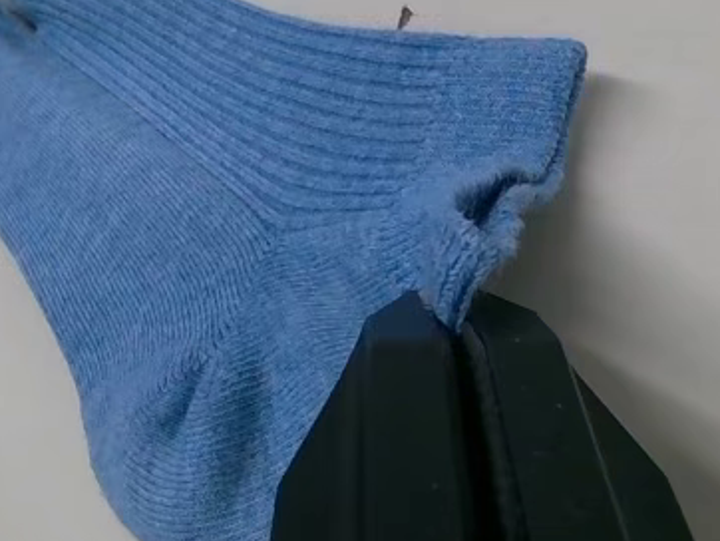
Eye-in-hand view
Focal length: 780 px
For my depth test, please say which of point 476,74 and point 68,110 is the farther object. Tell me briefly. Answer: Between point 476,74 and point 68,110, the greater distance from the camera belongs to point 68,110.
Is the camera closer to point 185,428 than to point 34,4? Answer: Yes
distance from camera to point 647,398? Tell me briefly. Answer: From the viewpoint of this photo, point 647,398 is 10cm away.
Point 257,414 — depth? Tell me briefly. Answer: The estimated depth of point 257,414 from the camera is 12cm.
Quick check: how far is point 647,398 from point 476,74? Tell me briefly. Answer: The straight-line distance between point 647,398 and point 476,74 is 6cm.
